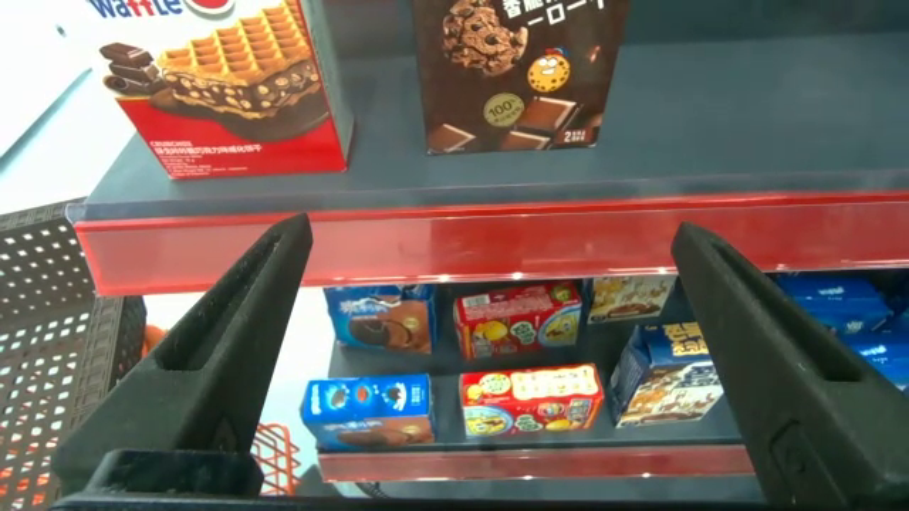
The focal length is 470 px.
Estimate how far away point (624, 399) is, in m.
0.51
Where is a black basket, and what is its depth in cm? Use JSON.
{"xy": [71, 332], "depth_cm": 33.9}
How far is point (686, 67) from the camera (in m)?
0.29
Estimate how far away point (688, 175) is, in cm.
22.3
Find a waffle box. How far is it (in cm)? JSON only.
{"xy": [216, 68], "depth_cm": 19.6}
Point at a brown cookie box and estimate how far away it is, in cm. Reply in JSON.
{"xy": [459, 85], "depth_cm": 21.3}
